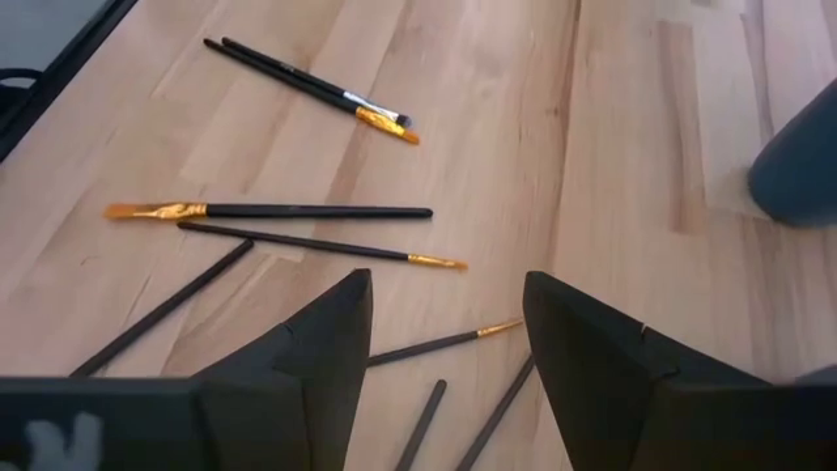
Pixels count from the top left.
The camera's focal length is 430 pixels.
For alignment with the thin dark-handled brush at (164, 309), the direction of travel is left.
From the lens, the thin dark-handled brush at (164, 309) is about 8.6 inches away.
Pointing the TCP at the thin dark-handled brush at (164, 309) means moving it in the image down.
